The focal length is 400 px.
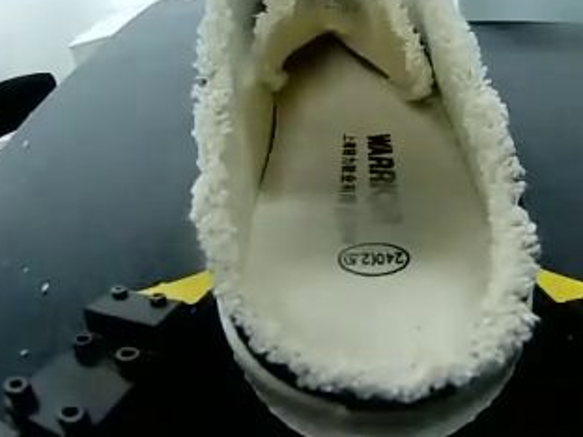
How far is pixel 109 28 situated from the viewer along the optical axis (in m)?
1.093

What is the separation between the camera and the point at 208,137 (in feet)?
0.278

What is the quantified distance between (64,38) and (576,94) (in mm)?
1812

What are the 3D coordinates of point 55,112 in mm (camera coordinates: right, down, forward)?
(-191, -69, 263)

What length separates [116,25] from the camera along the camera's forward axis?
112.0 centimetres

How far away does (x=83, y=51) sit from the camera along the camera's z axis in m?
1.000

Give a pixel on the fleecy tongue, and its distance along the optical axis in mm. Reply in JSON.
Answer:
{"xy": [324, 8], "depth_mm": 127}

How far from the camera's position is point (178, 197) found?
0.542 ft

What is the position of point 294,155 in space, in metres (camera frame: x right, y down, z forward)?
(0.001, -0.020, 0.123)

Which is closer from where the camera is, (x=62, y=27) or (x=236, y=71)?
(x=236, y=71)

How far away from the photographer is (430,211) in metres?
0.098

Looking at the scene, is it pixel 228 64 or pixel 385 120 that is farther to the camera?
pixel 385 120

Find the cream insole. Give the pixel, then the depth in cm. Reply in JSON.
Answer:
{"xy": [359, 204], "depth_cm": 10.7}

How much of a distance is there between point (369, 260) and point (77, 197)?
0.149 meters

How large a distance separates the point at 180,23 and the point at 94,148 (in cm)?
27.5

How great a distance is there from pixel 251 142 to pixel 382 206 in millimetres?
41

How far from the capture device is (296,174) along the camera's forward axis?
11.8 cm

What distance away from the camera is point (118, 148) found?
0.204 m

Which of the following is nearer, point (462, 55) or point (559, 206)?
point (462, 55)
